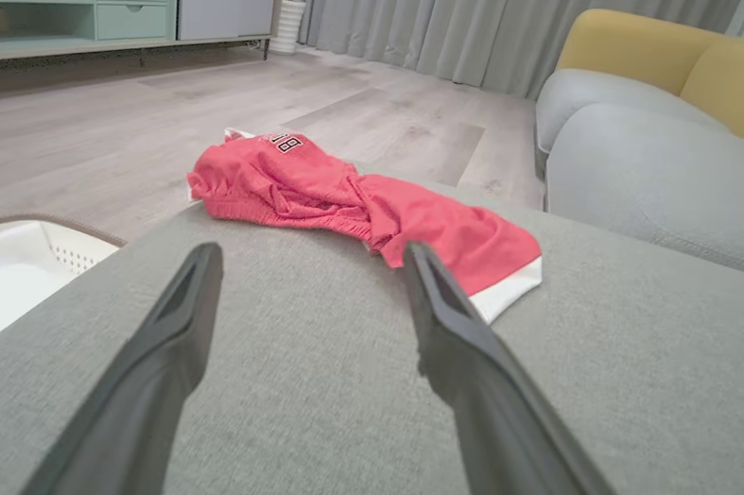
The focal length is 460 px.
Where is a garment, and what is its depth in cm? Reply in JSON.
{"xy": [265, 179], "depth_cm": 37.9}
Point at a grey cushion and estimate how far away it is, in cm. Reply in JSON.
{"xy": [660, 179], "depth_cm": 75.0}
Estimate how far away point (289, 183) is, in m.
0.390
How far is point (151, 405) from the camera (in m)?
0.069
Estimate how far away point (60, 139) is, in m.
1.365
